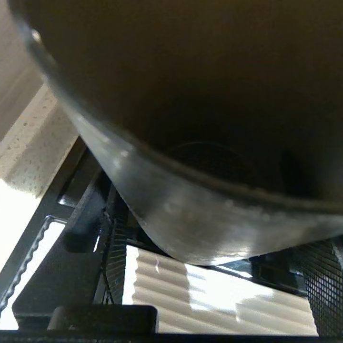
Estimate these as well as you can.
Looking at this photo, what's the depth of the spot at pixel (239, 299)?
about 13.0 cm

Looking at this photo, what's the depth of the spot at pixel (51, 220)?
about 14.1 cm

Looking at this photo, what's the depth of the spot at pixel (56, 115)?
about 20.6 cm

Looking at this photo, what's the depth of the spot at pixel (257, 311)?
about 12.8 cm

